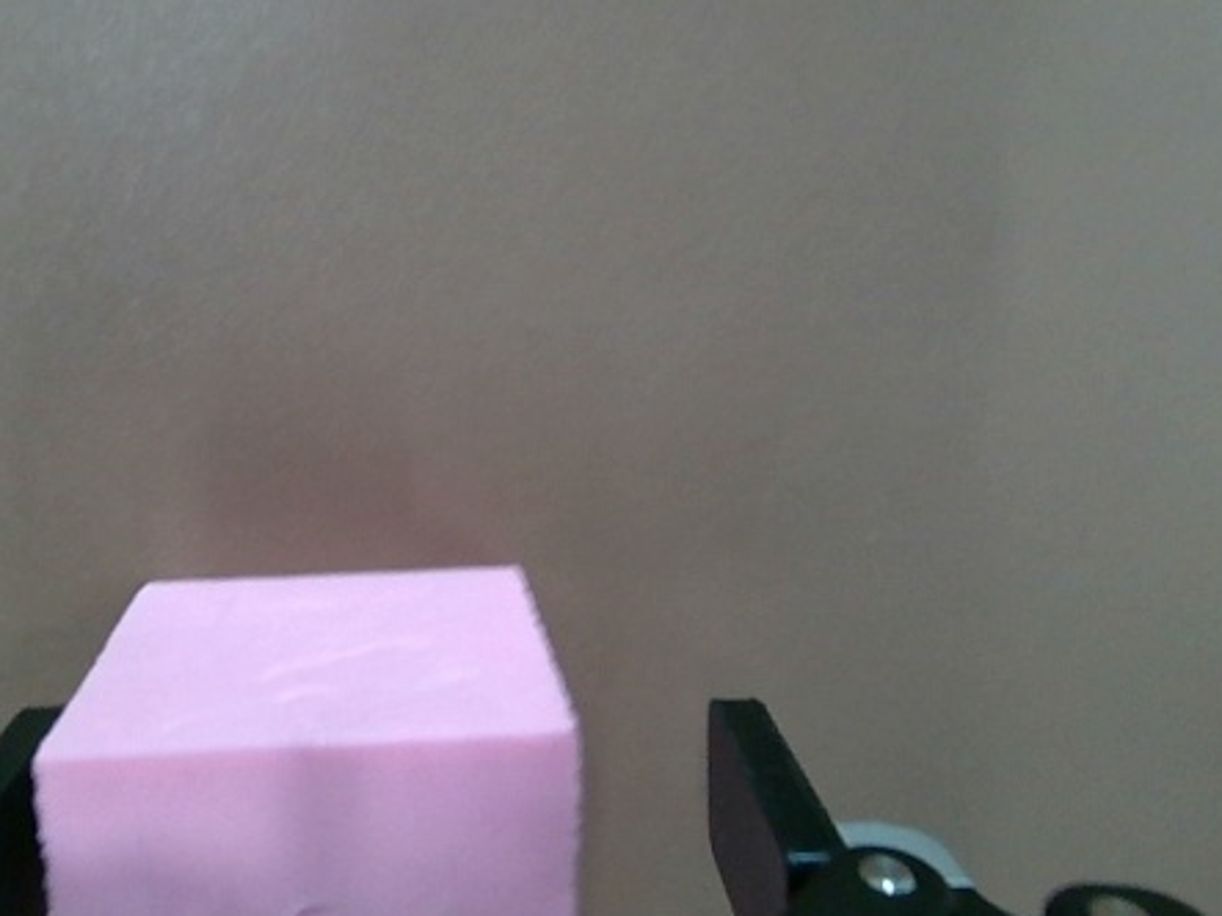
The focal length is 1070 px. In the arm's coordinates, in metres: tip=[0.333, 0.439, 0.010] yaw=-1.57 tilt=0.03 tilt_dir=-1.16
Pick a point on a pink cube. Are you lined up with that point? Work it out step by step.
Pink cube: at (307, 782)
Going straight down, the gripper lands at: (393, 721)
Offset right in the picture ≈ -0.008 m
Offset up in the picture ≈ 0.015 m, after correcting for the viewing angle (in raw pixels, the point is below the landing spot)
Picture right, in the arm's axes = (cos(yaw), sin(yaw)) = (cos(-1.57), sin(-1.57)) = (0.001, -1.000)
Picture up, in the arm's axes = (-sin(yaw), cos(yaw)) = (1.000, 0.001)
Move = offset right · picture right + offset up · picture up = -0.008 · (0.001, -1.000) + 0.015 · (1.000, 0.001) = (0.015, 0.008) m
Target = tip + move = (0.333, 0.439) + (0.015, 0.008) = (0.348, 0.447) m
Distance to move = √(0.015² + 0.008²) = 0.017 m
Lined up (within 0.02 m)? 0.017 < 0.02, so yes
